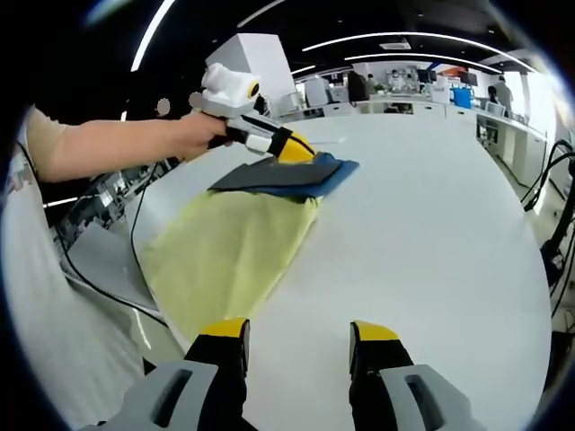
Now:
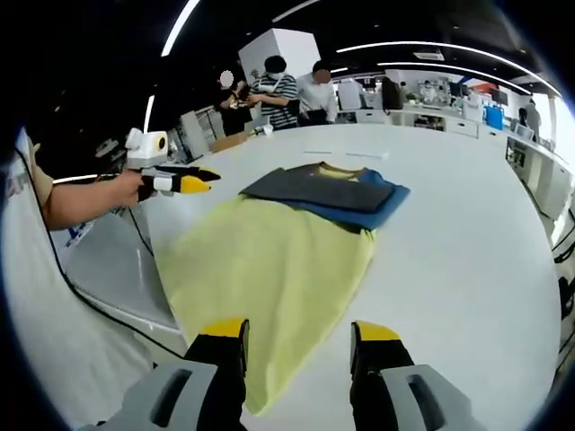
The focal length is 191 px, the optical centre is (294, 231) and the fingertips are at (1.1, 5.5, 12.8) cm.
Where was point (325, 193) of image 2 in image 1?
[280, 176]
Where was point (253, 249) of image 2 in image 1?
[217, 231]
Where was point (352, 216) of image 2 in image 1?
[300, 190]
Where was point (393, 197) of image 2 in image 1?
[341, 170]
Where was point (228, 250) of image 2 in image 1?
[197, 236]
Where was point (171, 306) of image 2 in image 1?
[152, 293]
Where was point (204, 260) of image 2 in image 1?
[178, 250]
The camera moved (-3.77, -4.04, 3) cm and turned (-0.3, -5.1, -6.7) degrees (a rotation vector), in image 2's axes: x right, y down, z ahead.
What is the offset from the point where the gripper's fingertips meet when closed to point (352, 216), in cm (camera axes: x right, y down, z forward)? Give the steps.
Same point in image 1: (300, 190)
Lens distortion: too large to triangulate
Depth ≈ 25.6 cm
Right of the camera ≈ 8.1 cm
Down from the camera ≈ -2.1 cm
From the fingertips = (right, down, depth) − fingertips = (8.1, -2.1, 25.6) − (1.1, 5.5, 12.8) = (7.0, -7.6, 12.8) cm
Between the fingers? no
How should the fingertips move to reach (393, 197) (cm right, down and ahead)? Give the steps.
Same point in image 1: (341, 170)
Lens distortion: too large to triangulate
Depth ≈ 27.1 cm
Right of the camera ≈ 15.8 cm
Down from the camera ≈ -5.4 cm
From the fingertips = (right, down, depth) − fingertips = (15.8, -5.4, 27.1) − (1.1, 5.5, 12.8) = (14.7, -10.9, 14.3) cm
Between the fingers? no
